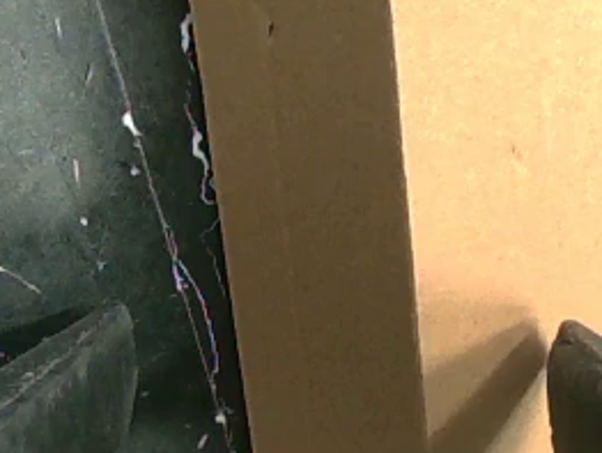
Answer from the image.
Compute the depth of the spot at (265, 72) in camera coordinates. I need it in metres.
approximately 0.141 metres
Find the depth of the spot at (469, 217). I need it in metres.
approximately 0.133 metres
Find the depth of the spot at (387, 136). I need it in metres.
approximately 0.124 metres
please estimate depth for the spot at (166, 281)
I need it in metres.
approximately 0.163 metres
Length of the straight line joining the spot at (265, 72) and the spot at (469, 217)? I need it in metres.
approximately 0.039 metres
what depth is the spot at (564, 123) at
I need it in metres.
approximately 0.146 metres
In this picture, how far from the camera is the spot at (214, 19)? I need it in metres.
approximately 0.148 metres
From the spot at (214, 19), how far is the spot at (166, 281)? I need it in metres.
approximately 0.047 metres
